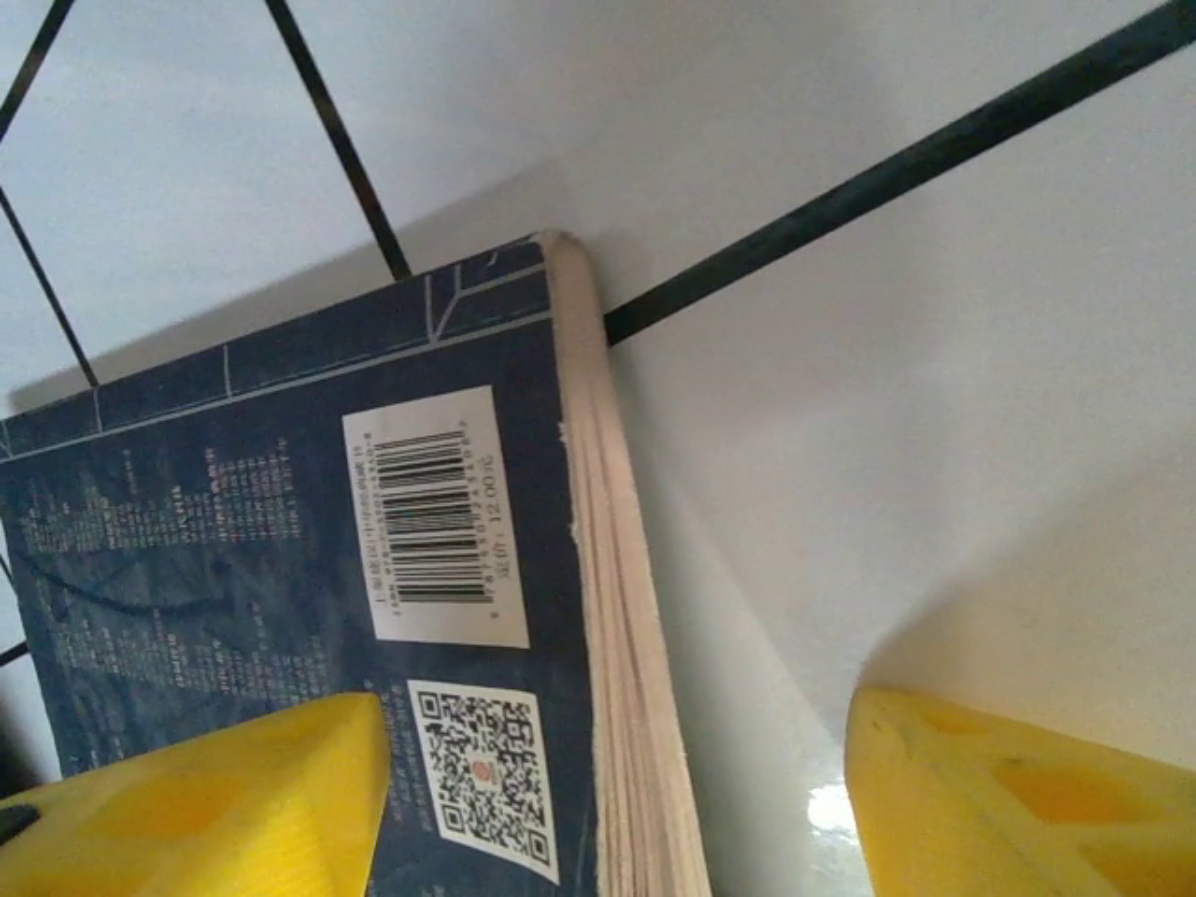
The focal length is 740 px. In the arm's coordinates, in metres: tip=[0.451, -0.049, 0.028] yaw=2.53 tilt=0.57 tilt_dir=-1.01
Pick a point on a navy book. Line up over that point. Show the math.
Navy book: at (279, 563)
Spot straight below the gripper: (613, 728)
Error right in the picture ≈ -0.067 m
Error up in the picture ≈ 0.008 m
Picture right, in the arm's axes = (cos(yaw), sin(yaw)) = (cos(2.53), sin(2.53)) = (-0.819, 0.574)
Picture up, in the arm's axes = (-sin(yaw), cos(yaw)) = (-0.574, -0.819)
Move = error right · picture right + error up · picture up = -0.067 · (-0.819, 0.574) + 0.008 · (-0.574, -0.819) = (0.050, -0.045) m
Target = tip + move = (0.451, -0.049) + (0.050, -0.045) = (0.501, -0.094) m
Distance to move = √(0.050² + (-0.045)²) = 0.067 m
Lined up already (within 0.02 m)? 0.067 ≥ 0.02, so no
